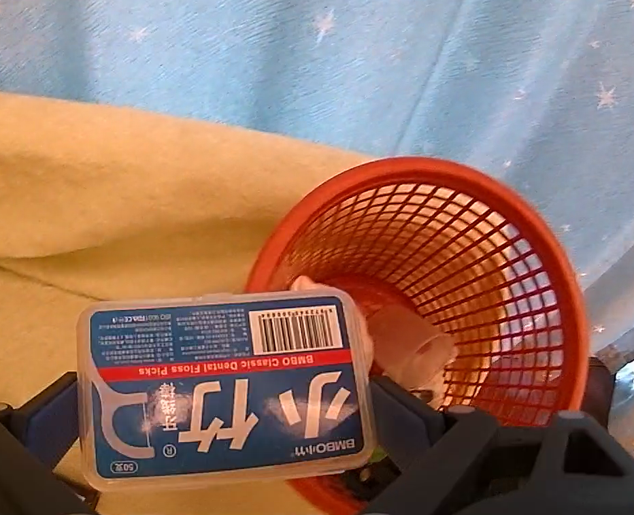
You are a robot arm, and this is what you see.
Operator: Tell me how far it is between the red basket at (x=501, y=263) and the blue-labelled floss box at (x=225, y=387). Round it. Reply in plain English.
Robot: A straight line from the red basket at (x=501, y=263) to the blue-labelled floss box at (x=225, y=387) would be 27 cm long.
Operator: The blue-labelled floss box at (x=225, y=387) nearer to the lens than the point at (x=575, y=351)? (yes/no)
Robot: yes
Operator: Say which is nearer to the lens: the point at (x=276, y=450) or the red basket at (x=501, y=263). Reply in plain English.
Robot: Of the point at (x=276, y=450) and the red basket at (x=501, y=263), the lower depth value goes to the point at (x=276, y=450).
